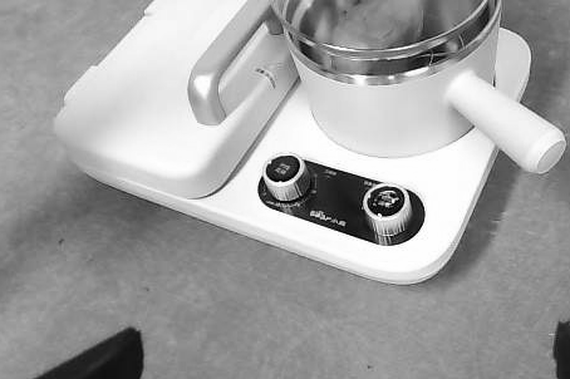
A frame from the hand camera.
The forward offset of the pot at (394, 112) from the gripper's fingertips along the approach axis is 286mm.
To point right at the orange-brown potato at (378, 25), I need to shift 21mm right and 48mm up.
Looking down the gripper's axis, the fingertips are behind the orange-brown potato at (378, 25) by 316mm.
